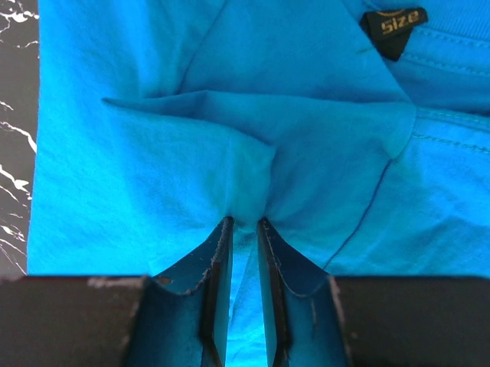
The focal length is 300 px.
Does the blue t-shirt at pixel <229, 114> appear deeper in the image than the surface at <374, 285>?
yes
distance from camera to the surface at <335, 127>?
around 12.2 centimetres
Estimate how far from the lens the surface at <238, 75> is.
around 12.4 centimetres
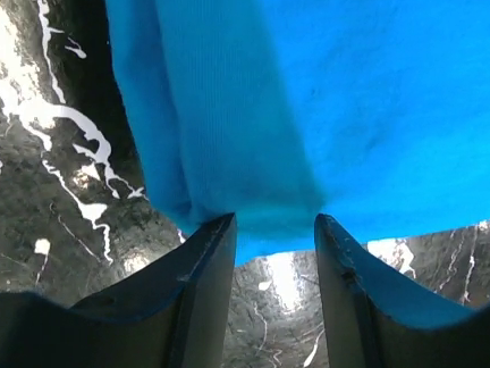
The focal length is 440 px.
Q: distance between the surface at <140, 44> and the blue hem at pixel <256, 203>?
around 5.4 centimetres
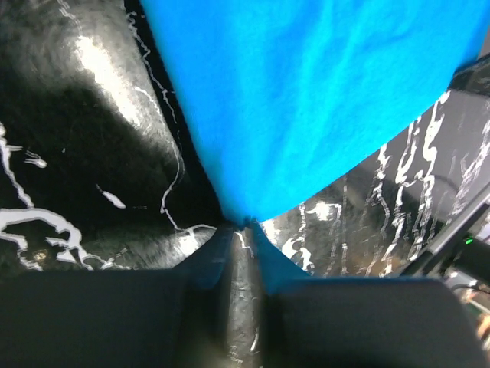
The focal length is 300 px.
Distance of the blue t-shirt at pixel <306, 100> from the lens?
around 13.4 centimetres
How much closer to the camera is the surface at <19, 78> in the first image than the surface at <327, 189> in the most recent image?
4.3 centimetres
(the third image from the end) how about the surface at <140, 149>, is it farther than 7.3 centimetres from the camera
yes
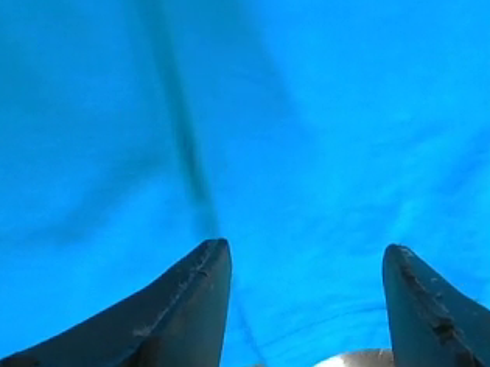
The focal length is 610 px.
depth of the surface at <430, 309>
around 9.7 centimetres
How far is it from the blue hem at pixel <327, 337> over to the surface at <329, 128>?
around 9.3 centimetres
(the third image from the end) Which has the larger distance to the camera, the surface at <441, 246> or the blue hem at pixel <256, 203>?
the surface at <441, 246>
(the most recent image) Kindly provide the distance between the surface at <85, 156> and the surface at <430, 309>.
around 12.7 centimetres
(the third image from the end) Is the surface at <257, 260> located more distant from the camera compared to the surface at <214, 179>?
yes
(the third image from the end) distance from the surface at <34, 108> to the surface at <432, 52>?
around 10.9 centimetres
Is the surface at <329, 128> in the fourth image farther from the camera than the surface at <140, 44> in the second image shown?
yes
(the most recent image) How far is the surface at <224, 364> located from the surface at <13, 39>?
around 14.2 centimetres
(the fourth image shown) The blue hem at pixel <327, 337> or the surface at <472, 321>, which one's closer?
the surface at <472, 321>
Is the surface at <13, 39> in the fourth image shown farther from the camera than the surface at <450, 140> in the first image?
yes
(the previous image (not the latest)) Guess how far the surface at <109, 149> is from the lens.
around 10.2 centimetres
